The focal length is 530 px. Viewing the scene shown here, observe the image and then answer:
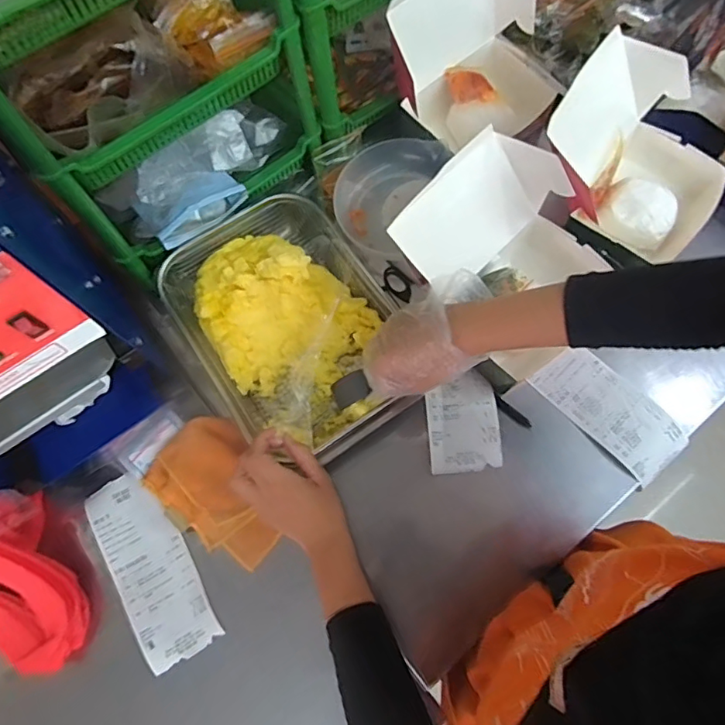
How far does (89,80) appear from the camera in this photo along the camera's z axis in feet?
1.628

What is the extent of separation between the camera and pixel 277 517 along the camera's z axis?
0.517m

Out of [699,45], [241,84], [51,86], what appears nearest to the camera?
[51,86]

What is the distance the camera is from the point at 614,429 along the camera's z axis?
585mm

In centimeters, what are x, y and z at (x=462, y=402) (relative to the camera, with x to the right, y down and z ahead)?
(11.4, 4.5, 59.7)

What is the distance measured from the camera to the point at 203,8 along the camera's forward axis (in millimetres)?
547

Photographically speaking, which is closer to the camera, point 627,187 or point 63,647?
point 63,647

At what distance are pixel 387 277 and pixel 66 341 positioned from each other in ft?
1.239

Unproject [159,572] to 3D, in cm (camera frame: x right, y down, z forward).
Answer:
(-21.6, 22.5, 56.2)

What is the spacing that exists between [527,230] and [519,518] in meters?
0.333

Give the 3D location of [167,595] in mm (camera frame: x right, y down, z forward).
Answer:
(-205, 245, 554)

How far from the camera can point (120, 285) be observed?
0.620 m

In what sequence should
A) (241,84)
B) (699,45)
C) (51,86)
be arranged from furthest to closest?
(699,45)
(241,84)
(51,86)

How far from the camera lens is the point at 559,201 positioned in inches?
23.11

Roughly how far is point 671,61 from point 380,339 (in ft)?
1.553

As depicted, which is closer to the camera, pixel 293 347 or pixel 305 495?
pixel 305 495

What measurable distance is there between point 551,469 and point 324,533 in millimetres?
264

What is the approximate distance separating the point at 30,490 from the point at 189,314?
0.253 metres

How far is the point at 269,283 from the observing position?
598 millimetres

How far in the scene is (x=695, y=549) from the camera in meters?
0.292

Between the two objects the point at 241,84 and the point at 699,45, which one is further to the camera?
the point at 699,45

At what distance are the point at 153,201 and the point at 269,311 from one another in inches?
7.10

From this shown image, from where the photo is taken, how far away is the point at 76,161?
48.1 cm
